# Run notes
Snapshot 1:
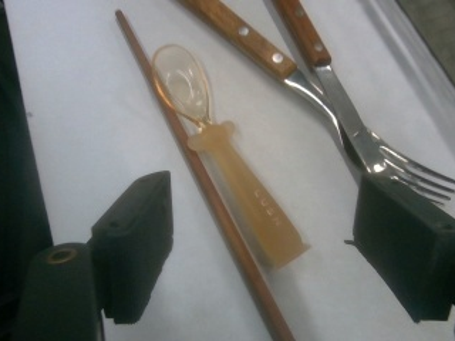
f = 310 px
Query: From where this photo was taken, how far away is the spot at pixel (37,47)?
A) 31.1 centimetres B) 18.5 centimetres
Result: B
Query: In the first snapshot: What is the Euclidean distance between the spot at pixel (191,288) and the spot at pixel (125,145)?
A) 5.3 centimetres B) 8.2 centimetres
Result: B
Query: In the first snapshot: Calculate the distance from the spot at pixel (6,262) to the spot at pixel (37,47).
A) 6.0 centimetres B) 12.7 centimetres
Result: B
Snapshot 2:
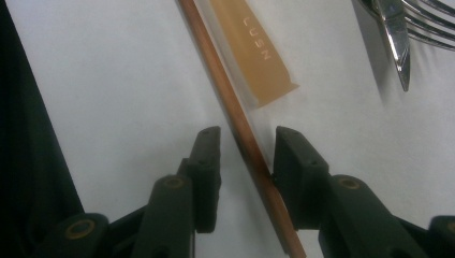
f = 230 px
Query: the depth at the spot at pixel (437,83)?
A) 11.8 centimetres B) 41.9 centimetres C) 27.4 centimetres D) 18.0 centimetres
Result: A
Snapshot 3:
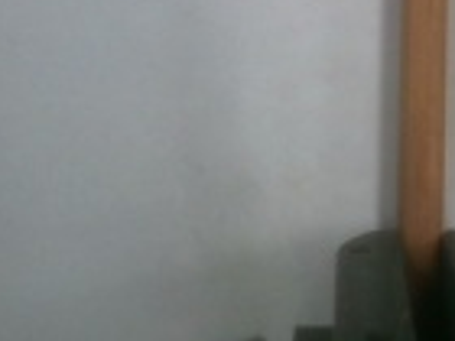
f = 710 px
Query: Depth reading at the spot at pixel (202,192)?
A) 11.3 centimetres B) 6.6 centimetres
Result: A
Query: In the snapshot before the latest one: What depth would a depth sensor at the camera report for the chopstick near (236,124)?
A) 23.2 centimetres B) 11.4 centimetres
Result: B
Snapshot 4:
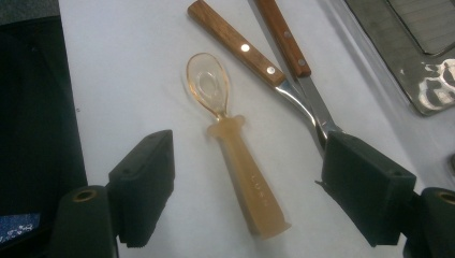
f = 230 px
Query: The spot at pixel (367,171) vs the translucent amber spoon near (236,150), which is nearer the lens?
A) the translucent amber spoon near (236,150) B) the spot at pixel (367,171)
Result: B
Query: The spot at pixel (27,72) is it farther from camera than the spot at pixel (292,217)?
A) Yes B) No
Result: A
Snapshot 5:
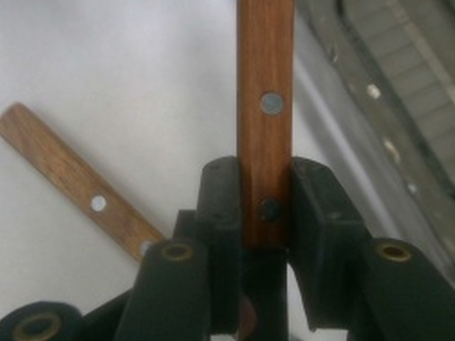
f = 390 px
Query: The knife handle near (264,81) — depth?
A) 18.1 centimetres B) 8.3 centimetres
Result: B
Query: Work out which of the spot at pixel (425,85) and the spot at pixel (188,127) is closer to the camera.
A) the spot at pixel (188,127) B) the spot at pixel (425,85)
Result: B
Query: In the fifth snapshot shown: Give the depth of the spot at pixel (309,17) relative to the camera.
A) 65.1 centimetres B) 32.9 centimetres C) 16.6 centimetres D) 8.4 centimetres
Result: C
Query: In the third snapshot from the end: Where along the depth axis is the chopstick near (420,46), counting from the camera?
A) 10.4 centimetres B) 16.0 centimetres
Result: A
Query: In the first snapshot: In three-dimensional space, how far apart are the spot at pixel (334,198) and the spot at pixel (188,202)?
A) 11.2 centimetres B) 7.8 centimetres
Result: B
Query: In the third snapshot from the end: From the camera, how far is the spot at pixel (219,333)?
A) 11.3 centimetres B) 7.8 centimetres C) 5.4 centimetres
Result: A
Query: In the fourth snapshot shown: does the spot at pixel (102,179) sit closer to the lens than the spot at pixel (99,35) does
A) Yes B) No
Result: A
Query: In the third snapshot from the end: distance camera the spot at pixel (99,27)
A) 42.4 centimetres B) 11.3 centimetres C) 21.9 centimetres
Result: B
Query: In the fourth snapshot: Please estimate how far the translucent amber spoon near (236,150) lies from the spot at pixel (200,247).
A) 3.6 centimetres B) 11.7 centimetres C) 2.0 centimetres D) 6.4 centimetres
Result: D
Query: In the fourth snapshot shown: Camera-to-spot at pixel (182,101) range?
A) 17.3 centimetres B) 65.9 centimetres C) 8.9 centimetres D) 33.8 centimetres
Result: A
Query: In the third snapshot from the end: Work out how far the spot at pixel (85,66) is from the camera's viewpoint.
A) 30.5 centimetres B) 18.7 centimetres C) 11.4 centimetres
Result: C
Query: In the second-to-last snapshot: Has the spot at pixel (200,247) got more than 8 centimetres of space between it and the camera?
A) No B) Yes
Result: B
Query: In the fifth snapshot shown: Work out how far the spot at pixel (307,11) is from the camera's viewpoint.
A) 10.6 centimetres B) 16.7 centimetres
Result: B
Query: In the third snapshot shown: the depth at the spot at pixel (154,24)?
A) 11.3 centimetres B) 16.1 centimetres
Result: A
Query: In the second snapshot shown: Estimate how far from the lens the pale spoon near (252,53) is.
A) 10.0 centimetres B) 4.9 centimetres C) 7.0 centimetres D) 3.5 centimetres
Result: A
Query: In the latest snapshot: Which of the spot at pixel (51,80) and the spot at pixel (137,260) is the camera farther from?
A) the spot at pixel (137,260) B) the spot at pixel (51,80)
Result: B
